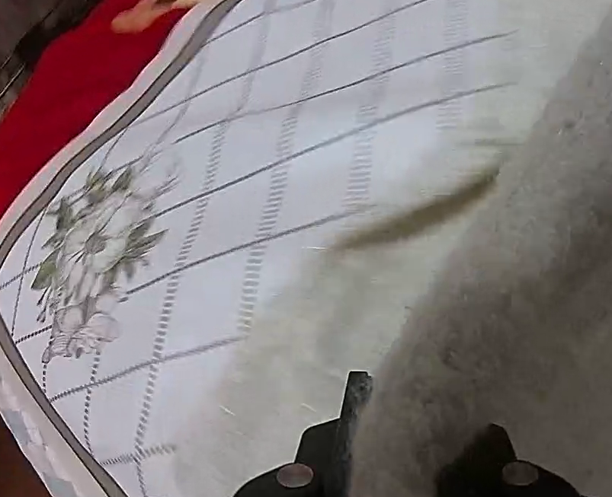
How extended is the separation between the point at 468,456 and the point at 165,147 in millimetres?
329

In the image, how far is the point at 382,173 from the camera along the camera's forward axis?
274mm

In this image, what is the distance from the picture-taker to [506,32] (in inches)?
11.75

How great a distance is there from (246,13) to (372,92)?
0.555 feet

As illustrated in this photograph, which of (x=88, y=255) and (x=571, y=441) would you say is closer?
(x=571, y=441)

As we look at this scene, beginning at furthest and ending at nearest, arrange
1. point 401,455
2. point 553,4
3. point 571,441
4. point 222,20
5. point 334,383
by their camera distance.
1. point 222,20
2. point 553,4
3. point 334,383
4. point 571,441
5. point 401,455

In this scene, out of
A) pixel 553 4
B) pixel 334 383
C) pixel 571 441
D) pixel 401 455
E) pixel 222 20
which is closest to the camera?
pixel 401 455

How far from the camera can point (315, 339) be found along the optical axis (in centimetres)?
24.9

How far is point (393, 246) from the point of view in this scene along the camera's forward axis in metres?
0.25

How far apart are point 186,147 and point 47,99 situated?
0.22m

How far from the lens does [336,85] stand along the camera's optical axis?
1.064 feet

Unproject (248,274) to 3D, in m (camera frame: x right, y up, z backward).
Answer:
(-0.034, -0.015, -0.274)

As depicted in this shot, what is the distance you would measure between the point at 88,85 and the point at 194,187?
0.21m

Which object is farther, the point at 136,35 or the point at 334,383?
the point at 136,35

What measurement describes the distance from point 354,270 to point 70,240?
0.792ft

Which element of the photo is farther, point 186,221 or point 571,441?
point 186,221

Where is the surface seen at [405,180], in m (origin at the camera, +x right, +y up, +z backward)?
(0.058, 0.041, -0.267)

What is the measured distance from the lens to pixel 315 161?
294 mm

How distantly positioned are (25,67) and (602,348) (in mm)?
1635

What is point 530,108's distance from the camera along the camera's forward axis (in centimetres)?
26.5

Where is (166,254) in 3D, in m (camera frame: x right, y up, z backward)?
(-0.095, -0.004, -0.304)

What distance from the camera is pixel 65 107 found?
0.41m

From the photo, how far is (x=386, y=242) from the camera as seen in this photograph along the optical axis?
254 mm
